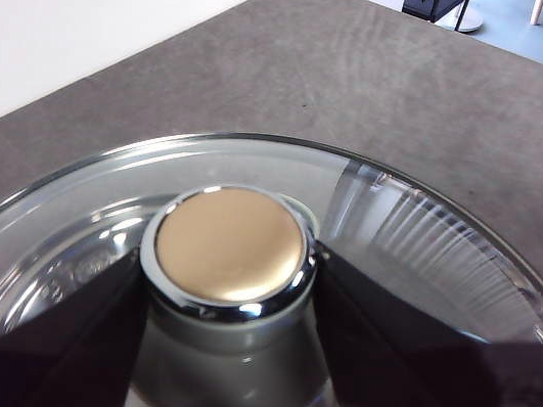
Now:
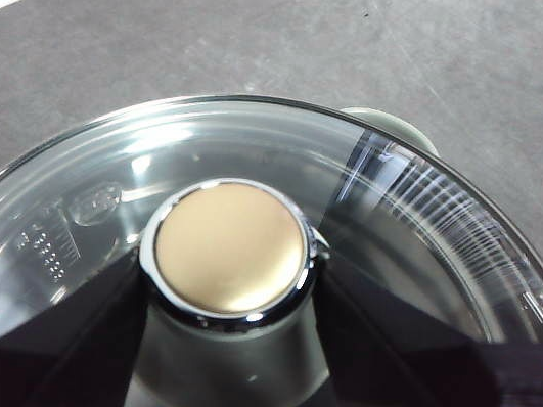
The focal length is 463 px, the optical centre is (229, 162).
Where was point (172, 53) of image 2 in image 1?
hidden
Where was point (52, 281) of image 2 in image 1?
hidden
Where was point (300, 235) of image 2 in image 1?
moved
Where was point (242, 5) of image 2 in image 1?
[207, 100]
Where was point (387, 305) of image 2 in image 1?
on the gripper
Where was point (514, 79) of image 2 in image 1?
[417, 153]
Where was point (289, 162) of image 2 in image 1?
hidden
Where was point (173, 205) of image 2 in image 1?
moved
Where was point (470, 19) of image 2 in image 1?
[386, 106]
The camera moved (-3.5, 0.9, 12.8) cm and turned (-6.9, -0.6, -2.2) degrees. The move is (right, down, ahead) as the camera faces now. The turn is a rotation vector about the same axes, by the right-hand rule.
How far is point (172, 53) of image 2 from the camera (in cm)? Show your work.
In image 1: hidden, so can't triangulate
Depth by eye ≈ 48.1 cm
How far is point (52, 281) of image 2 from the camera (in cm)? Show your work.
In image 1: hidden, so can't triangulate
Depth by eye ≈ 19.4 cm
